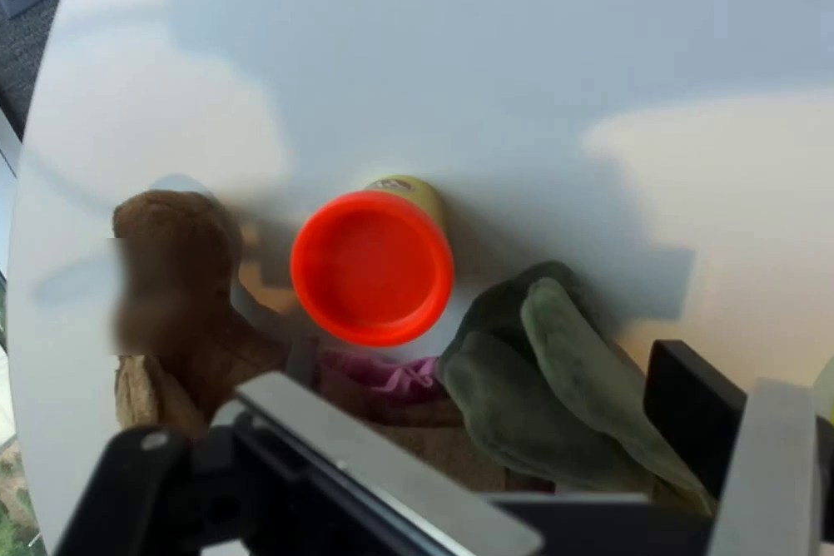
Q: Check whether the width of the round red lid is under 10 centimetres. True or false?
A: true
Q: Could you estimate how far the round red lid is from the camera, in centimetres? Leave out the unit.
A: 19.5
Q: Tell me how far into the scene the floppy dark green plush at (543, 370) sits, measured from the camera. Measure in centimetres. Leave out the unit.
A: 17.7
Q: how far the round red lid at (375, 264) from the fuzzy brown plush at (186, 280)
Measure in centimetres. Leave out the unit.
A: 7.5
